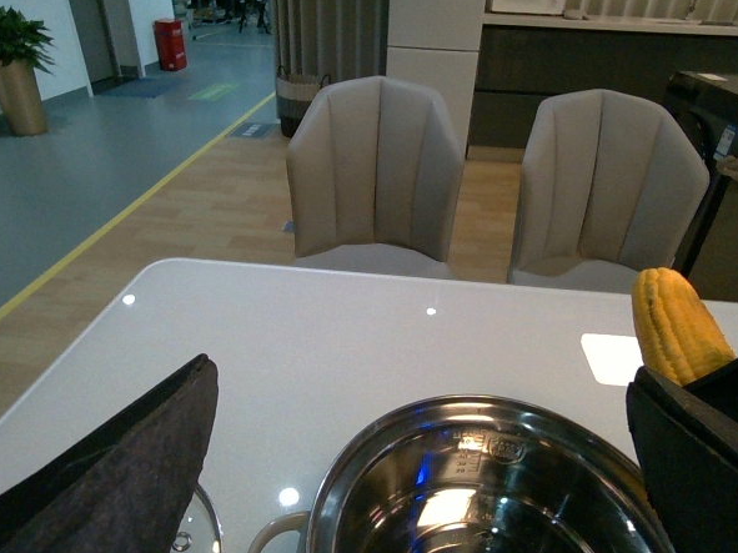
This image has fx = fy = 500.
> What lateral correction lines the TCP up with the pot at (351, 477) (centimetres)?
Roughly 2.4 centimetres to the left for the pot at (351, 477).
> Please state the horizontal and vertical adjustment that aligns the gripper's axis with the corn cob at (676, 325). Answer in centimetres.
The sideways and vertical offset from the gripper's axis to the corn cob at (676, 325) is 13.8 centimetres to the right and 7.4 centimetres down.
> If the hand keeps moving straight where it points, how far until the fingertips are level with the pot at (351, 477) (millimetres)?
Something like 142 millimetres.
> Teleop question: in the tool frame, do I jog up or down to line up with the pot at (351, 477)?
In the gripper's own frame, pointing straight at the pot at (351, 477) requires the gripper to move down.
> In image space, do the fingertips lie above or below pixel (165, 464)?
In the photo, the fingertips are above pixel (165, 464).
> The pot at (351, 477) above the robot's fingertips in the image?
No.
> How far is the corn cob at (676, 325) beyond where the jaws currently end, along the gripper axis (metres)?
Close to 0.118 metres.
